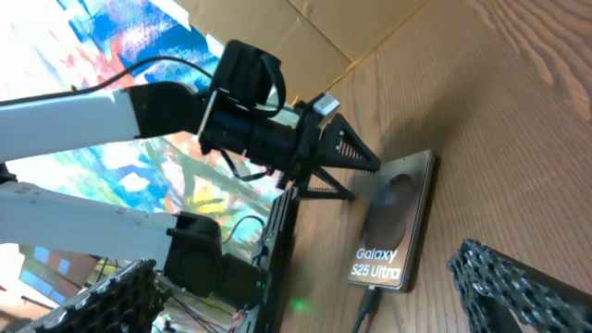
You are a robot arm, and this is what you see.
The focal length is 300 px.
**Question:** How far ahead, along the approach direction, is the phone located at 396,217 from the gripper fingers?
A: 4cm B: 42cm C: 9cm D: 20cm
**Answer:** D

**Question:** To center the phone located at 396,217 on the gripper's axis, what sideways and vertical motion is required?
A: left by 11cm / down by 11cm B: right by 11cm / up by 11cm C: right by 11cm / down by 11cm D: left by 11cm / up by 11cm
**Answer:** C

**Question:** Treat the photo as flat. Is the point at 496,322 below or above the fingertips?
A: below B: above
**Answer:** A

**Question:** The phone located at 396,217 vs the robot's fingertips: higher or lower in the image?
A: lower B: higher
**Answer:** B

